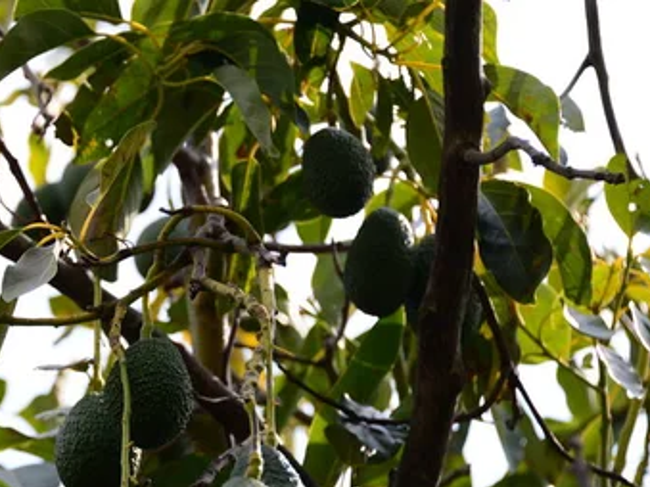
[INFO] the green leaf at (20,48) camera range: 1.76 m
[INFO] the avocado cluster at (104,418) camera range: 1.55 m
[INFO] the drooping leaf at (512,238) camera range: 1.76 m
[INFO] the surface at (321,71) camera range: 1.95 m
[INFO] the thin twig at (539,162) camera range: 1.51 m
[INFO] the surface at (221,39) camera range: 1.81 m
[INFO] sensor-to-surface at (85,434) distance: 1.56 m
[INFO] Euclidean the green leaf at (20,48)–the avocado cluster at (104,418): 0.36 m
